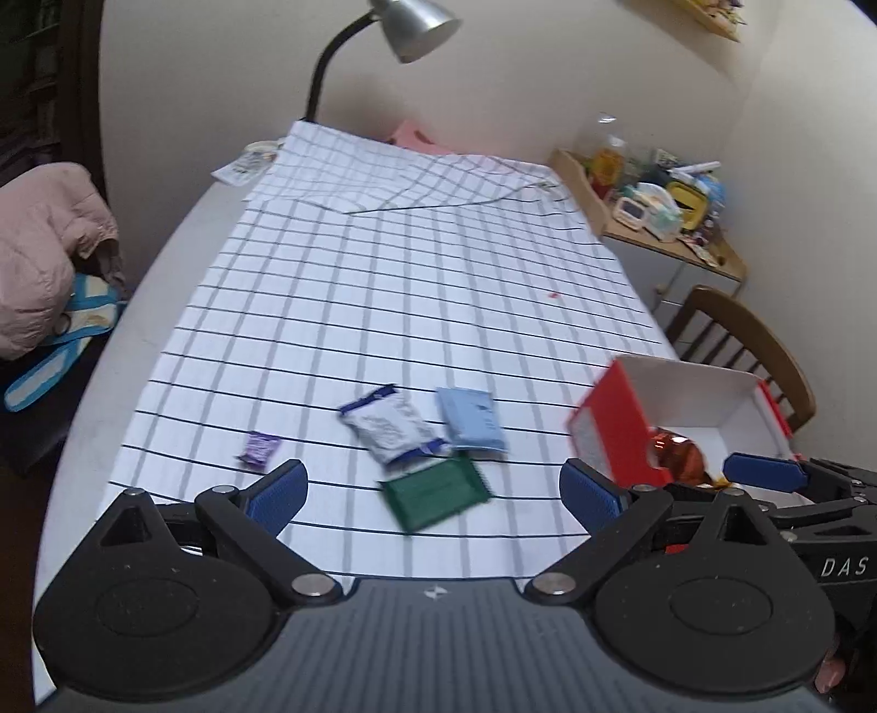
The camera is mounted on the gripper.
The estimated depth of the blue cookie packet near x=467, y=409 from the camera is 40.0 centimetres.
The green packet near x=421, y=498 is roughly 4.7 centimetres across.
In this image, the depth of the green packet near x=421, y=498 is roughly 33.0 centimetres.
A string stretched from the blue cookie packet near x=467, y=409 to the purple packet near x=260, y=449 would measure 19.8 centimetres.
